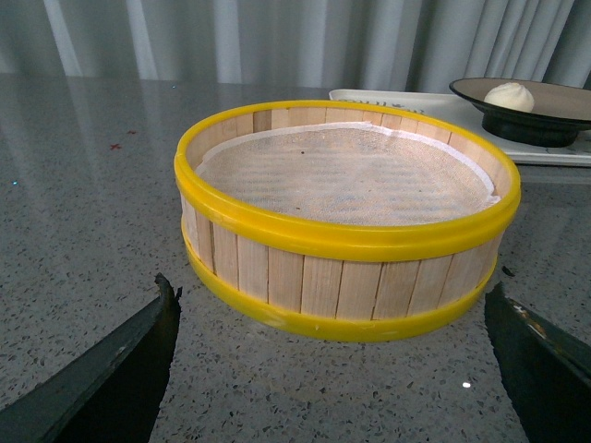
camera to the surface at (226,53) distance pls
~680 millimeters
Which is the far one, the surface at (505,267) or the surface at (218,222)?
the surface at (505,267)
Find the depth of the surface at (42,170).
~349 millimeters
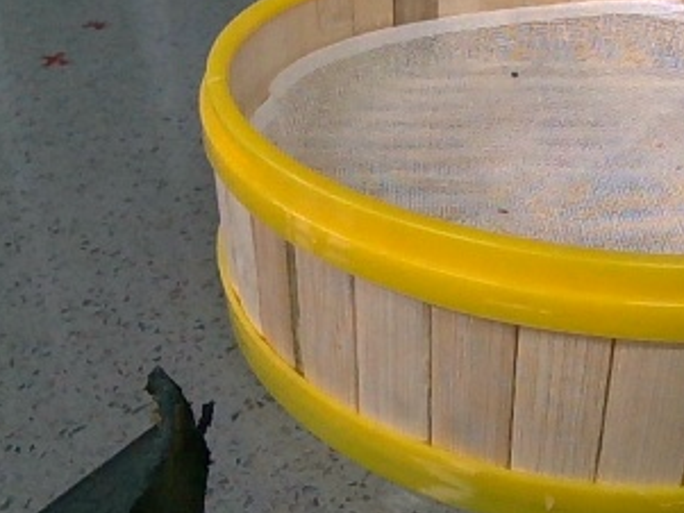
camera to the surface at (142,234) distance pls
~300 millimeters
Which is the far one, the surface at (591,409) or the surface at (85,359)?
the surface at (85,359)
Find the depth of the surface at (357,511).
~199 millimeters
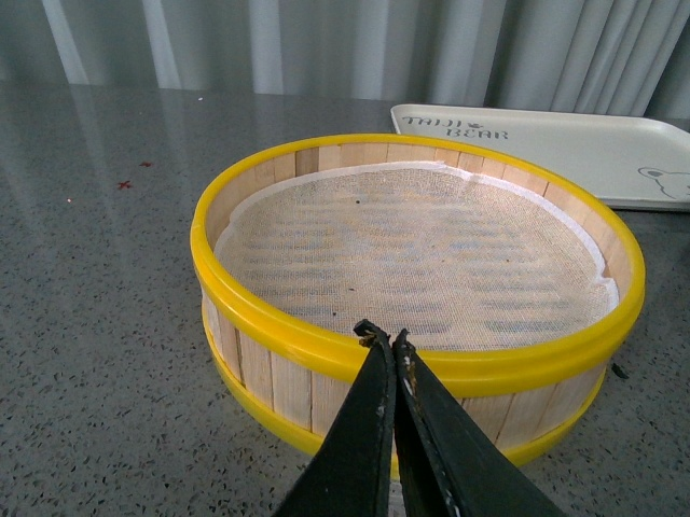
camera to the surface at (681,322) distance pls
~265 millimeters
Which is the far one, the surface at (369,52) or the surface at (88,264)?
the surface at (369,52)
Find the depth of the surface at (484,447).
~67 millimeters
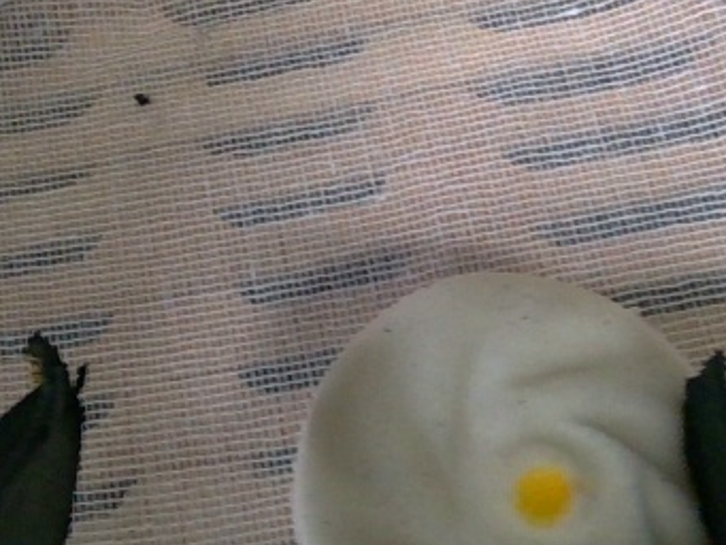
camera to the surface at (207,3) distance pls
~149 millimeters
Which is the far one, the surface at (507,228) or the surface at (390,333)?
the surface at (507,228)
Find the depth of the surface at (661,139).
~145 millimeters
